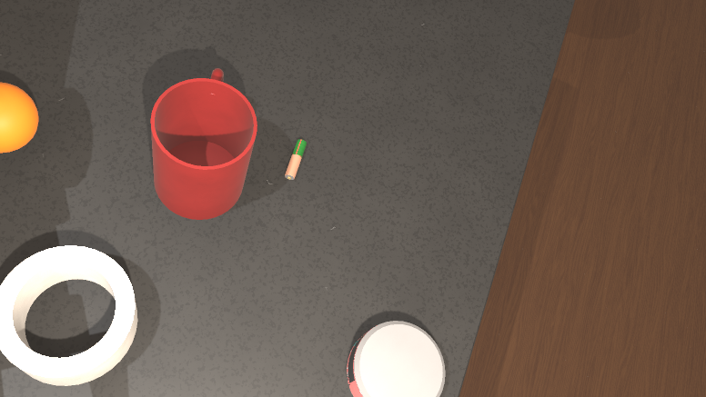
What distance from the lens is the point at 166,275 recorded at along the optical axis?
584mm

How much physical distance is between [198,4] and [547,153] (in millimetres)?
1326

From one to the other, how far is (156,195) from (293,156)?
0.141 metres

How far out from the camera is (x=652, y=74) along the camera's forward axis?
6.732 ft

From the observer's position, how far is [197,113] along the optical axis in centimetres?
59.1

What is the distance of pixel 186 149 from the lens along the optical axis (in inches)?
24.92

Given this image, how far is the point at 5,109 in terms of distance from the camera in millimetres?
547

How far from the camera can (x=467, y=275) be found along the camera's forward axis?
66.2 centimetres

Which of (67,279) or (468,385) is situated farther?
(468,385)

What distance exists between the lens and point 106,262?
52.8cm

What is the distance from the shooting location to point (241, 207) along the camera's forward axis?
62.8 cm

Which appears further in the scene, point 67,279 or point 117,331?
point 67,279

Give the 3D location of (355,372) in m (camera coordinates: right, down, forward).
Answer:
(0.002, 0.151, 0.562)

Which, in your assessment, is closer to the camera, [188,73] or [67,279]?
[67,279]

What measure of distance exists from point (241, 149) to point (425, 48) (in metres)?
0.281

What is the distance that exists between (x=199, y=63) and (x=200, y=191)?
0.192 meters

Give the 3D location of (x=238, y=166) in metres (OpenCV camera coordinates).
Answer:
(-0.096, -0.027, 0.538)
